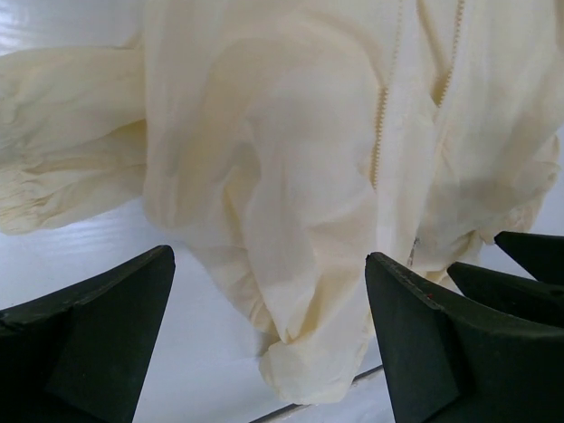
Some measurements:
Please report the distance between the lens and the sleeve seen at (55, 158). roughly 18.3 cm
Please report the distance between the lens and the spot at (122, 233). roughly 21.7 cm
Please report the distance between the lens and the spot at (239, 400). roughly 33.8 cm
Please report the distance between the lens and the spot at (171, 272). roughly 15.3 cm
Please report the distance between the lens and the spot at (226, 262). roughly 25.5 cm
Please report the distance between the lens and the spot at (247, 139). roughly 20.6 cm
